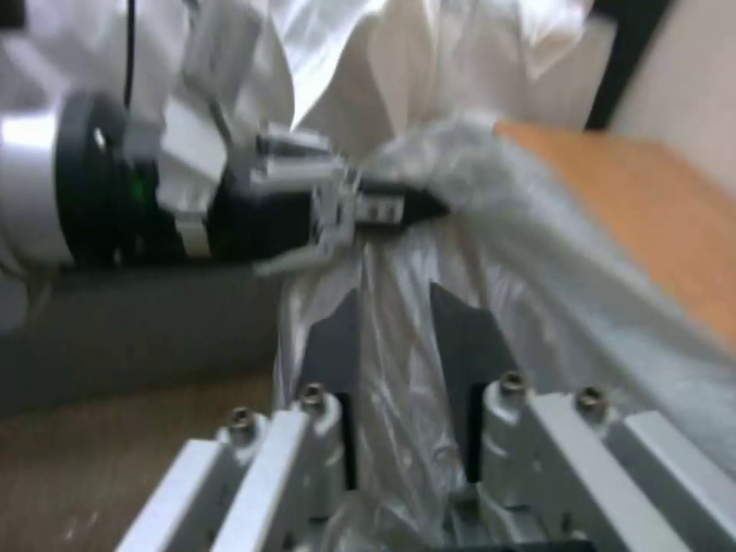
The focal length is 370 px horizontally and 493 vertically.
Operator: Along the viewing direction, how far away is the surface at (340, 27), in centimetres? Return JSON.
Robot: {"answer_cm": 29.7}
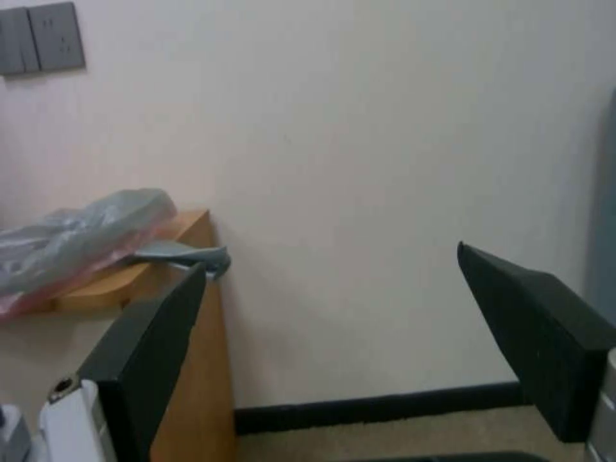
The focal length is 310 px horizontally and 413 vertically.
Operator: Along the viewing direction, how far away is the surface at (63, 61), in centimetres? Return JSON.
Robot: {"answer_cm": 62.2}
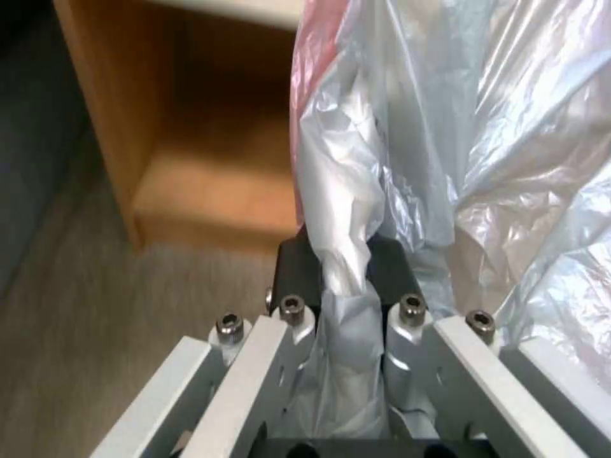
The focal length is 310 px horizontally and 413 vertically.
Operator: Along the viewing direction, how far away is the surface at (30, 338), in centimetres? Return JSON.
Robot: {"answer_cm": 36.7}
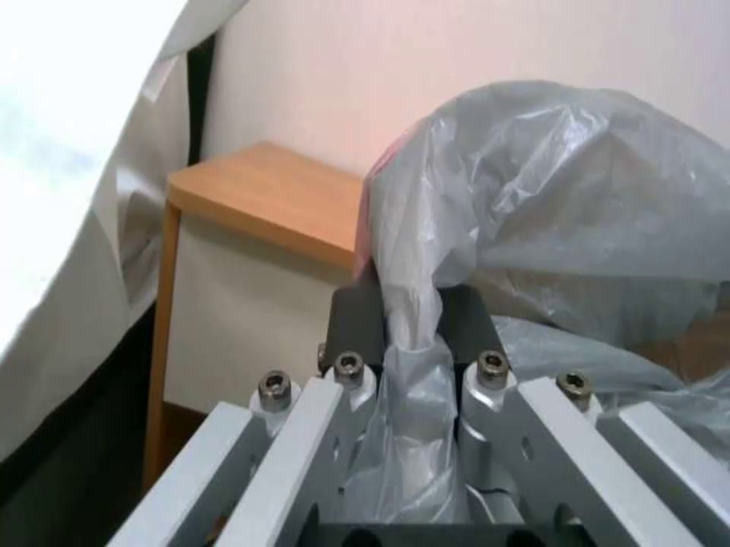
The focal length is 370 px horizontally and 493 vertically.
Operator: Along the viewing direction, how far away is the surface at (242, 444), in centimetres? Return JSON.
Robot: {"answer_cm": 8.1}
